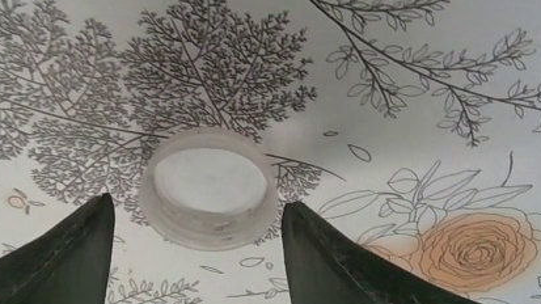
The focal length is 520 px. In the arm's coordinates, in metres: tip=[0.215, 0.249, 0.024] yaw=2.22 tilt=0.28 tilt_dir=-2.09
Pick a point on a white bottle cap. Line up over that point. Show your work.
White bottle cap: pixel (207, 189)
Spot straight below the gripper: (201, 186)
Error right in the picture ≈ 0.003 m
Error up in the picture ≈ -0.001 m
Picture right, in the arm's axes = (cos(yaw), sin(yaw)) = (cos(2.22), sin(2.22)) = (-0.605, 0.797)
Picture up, in the arm's axes = (-sin(yaw), cos(yaw)) = (-0.797, -0.605)
Move = error right × picture right + error up × picture up = 0.003 × (-0.605, 0.797) + (-0.001) × (-0.797, -0.605) = (-0.001, 0.003) m
Target = tip + move = (0.215, 0.249) + (-0.001, 0.003) = (0.214, 0.252) m
Distance to move = √((-0.001)² + 0.003²) = 0.003 m
Lined up before the move (within 0.02 m)? 0.003 < 0.02, so yes
